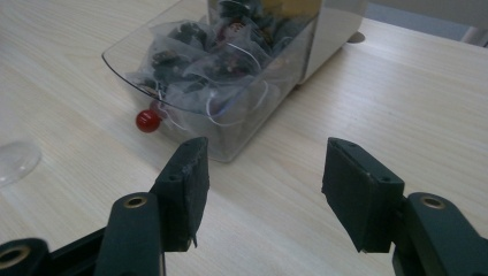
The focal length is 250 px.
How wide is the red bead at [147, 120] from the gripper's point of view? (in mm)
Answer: I'd put it at 16 millimetres.
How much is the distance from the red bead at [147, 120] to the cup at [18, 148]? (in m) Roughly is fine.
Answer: ~0.12 metres
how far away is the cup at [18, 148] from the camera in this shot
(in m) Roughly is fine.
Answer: About 0.20 metres.
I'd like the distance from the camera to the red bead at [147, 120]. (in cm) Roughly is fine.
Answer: I'd say 18 centimetres.
